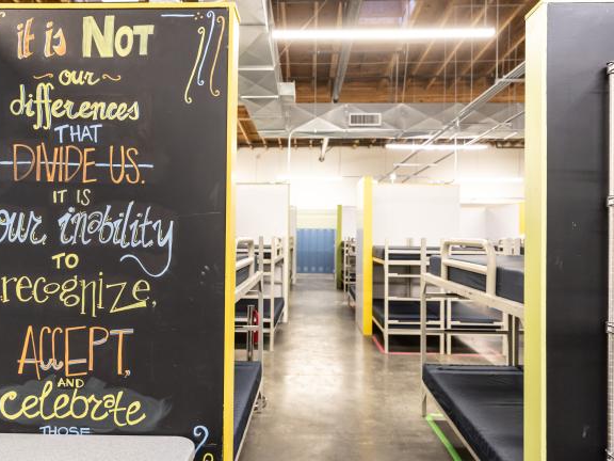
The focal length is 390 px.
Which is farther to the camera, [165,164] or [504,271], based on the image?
[504,271]

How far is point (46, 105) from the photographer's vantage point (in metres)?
1.61

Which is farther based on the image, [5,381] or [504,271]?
[504,271]

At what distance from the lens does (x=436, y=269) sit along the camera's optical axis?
3.23 m

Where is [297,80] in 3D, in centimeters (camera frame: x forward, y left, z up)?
(934, 23, 361)

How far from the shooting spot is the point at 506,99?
9.74 m

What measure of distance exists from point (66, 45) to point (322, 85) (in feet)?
27.8

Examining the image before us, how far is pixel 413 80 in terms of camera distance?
9261 mm

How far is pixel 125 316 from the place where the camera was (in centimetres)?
161

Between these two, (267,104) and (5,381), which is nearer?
(5,381)

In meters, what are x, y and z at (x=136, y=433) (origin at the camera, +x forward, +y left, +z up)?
(1.60, 0.71, -0.85)

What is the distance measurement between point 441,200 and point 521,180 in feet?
20.5

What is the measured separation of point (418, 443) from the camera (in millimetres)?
2924

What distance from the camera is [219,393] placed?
161cm

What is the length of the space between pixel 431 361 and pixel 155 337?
4.07 m

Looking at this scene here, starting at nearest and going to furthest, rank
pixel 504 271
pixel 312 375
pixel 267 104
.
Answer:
pixel 504 271
pixel 312 375
pixel 267 104

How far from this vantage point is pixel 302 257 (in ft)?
45.9

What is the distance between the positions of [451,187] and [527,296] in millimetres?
5002

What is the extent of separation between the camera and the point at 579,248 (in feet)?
5.15

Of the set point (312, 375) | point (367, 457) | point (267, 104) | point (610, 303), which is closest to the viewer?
point (610, 303)

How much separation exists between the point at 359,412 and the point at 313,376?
96cm

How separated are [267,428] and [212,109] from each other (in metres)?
2.57

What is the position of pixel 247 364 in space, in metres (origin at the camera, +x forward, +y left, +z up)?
(2.99, 0.46, -1.04)
